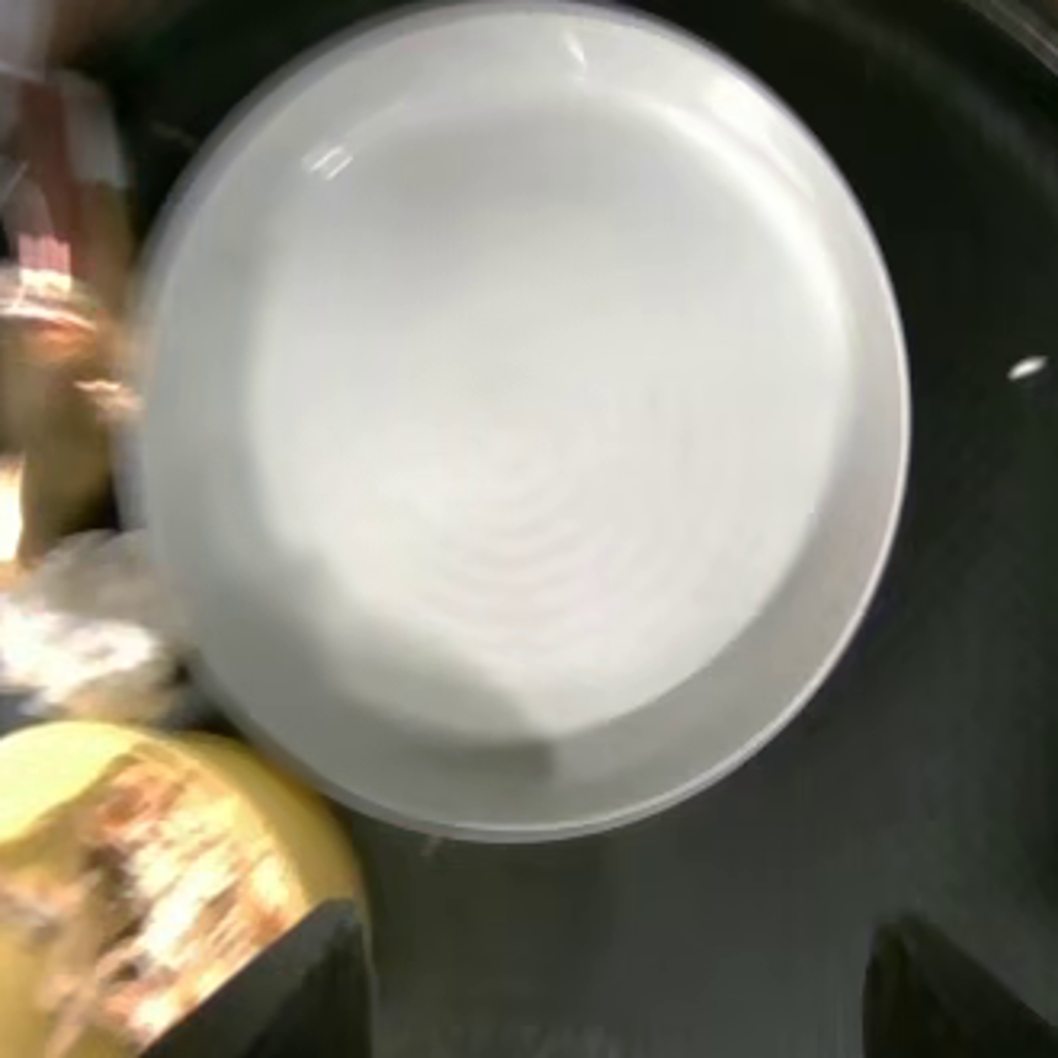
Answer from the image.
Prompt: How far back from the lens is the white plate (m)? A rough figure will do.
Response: ~0.26 m.

